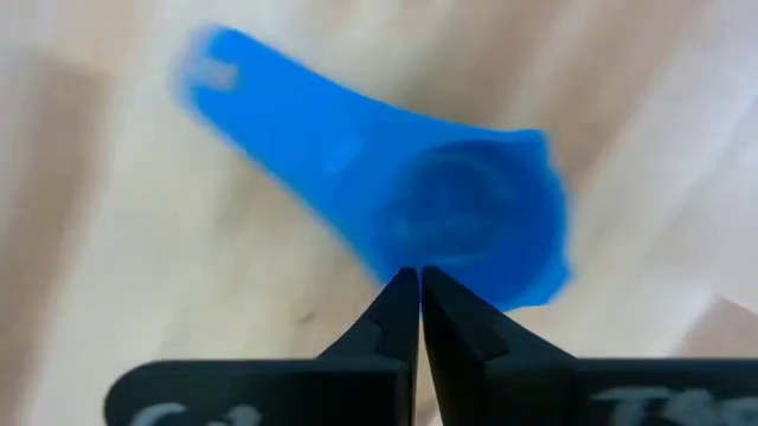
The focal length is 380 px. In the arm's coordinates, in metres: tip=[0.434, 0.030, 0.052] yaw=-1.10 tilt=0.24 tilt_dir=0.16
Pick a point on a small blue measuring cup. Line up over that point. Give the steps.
Small blue measuring cup: pixel (435, 189)
Where the gripper would land: (400, 252)
Error right in the picture ≈ 0.013 m
Error up in the picture ≈ 0.025 m
Picture right, in the arm's axes = (cos(yaw), sin(yaw)) = (cos(-1.10), sin(-1.10)) = (0.454, -0.891)
Picture up, in the arm's axes = (-sin(yaw), cos(yaw)) = (0.891, 0.454)
Move = error right × picture right + error up × picture up = 0.013 × (0.454, -0.891) + 0.025 × (0.891, 0.454) = (0.028, 0.000) m
New position = tip + move = (0.434, 0.030) + (0.028, 0.000) = (0.462, 0.030) m
Length of the move = √(0.028² + 0.000²) = 0.028 m
Already lined up (within 0.02 m)? 0.028 ≥ 0.02, so no
